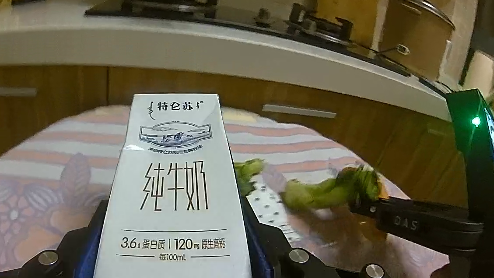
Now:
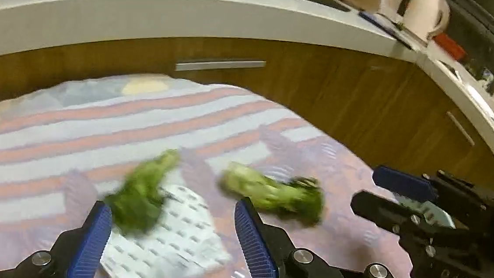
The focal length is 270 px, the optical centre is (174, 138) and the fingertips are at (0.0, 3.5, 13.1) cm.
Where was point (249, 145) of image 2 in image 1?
[319, 170]
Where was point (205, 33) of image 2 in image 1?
[288, 80]
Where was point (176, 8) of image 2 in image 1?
[266, 55]
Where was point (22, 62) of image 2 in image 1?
[139, 79]
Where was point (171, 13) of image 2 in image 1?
[264, 60]
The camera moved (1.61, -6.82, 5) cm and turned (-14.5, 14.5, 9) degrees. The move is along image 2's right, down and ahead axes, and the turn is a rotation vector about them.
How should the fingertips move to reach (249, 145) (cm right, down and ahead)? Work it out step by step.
Match in image 1: (319, 170)
Lens distortion: large, but it mostly cancels out here
Corrected for the turn = (319, 170) rotated by (14.5, -14.5, -9) degrees = (239, 85)
Disparity in y = 85 - 145 = -60 px
Pixels from centre = 85 - 138 = -53 px
Depth = (focal length · move down - pixels from centre · move ahead) / disparity = (270 · (-6.82) - (-53) · 5) / (-60) = (-1841.4 - (-265)) / (-60) = -1576.4 / (-60) = 26.3 cm
Right of the camera = (x - centre x) · depth / focal length = (249 - 174) · 26.3 / 270 = 7.3 cm
Down from the camera = (y - centre y) · depth / focal length = (145 - 138) · 26.3 / 270 = 0.7 cm
Offset = (right, down, depth) - fingertips = (7.3, 0.7, 26.3) - (0.0, 3.5, 13.1) = (7.3, -2.8, 13.2) cm
Between the fingers? no
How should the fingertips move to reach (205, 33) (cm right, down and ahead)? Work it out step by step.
Match in image 1: (288, 80)
Lens distortion: large, but it mostly cancels out here
Corrected for the turn = (288, 80) rotated by (14.5, -14.5, -9) degrees = (205, -3)
Disparity in y = -3 - 33 = -36 px
Pixels from centre = -3 - 138 = -141 px
Depth = (focal length · move down - pixels from centre · move ahead) / disparity = (270 · (-6.82) - (-141) · 5) / (-36) = (-1841.4 - (-705)) / (-36) = -1136.4 / (-36) = 31.6 cm
Right of the camera ≈ 3.8 cm
Down from the camera ≈ -13.1 cm
Offset = (right, down, depth) - fingertips = (3.8, -13.1, 31.6) - (0.0, 3.5, 13.1) = (3.8, -16.6, 18.5) cm
Between the fingers? no
